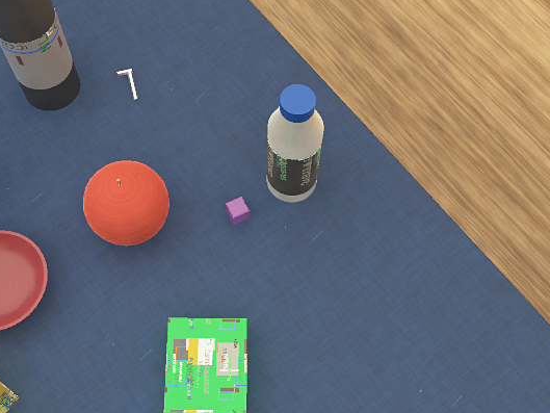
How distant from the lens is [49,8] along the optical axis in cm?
72.1

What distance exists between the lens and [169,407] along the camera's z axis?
674 mm

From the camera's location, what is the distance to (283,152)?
70.3 centimetres

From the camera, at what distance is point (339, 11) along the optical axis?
1242 mm

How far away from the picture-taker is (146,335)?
727 mm

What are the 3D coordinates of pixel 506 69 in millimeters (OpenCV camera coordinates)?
(280, -166, 977)

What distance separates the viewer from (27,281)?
2.439 ft

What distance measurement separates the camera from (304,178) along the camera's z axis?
2.449 ft

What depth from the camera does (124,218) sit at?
0.708m

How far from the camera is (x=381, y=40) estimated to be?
3.888ft
